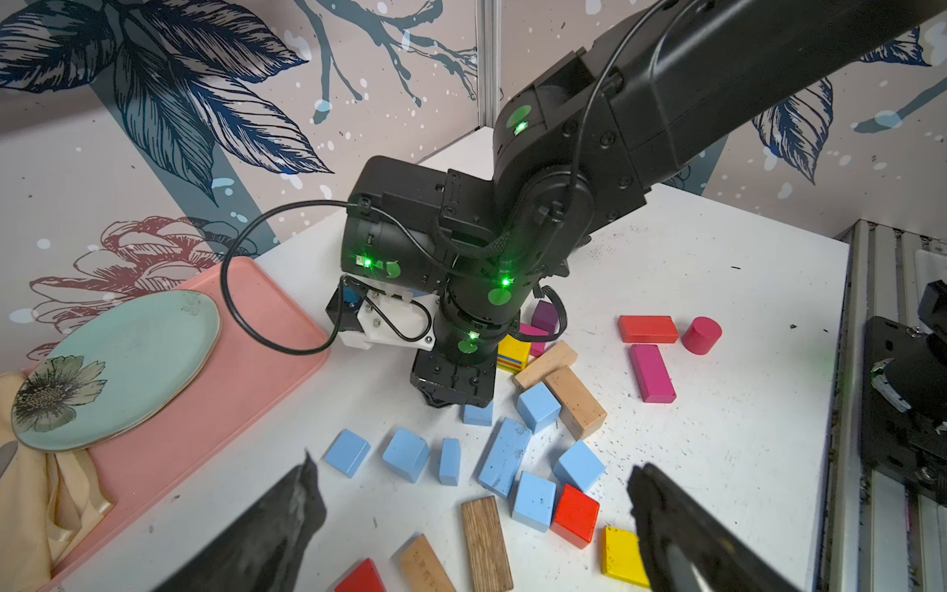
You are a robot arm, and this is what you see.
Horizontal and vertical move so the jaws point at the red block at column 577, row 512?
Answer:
right: 8.4 centimeters, then down: 17.9 centimeters
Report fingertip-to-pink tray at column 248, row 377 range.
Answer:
about 39.1 centimeters
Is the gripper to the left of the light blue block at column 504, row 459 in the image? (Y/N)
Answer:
Y
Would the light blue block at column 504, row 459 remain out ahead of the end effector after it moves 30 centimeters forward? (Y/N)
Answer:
N
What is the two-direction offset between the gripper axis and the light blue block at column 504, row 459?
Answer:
right: 3.1 centimeters, then down: 18.0 centimeters
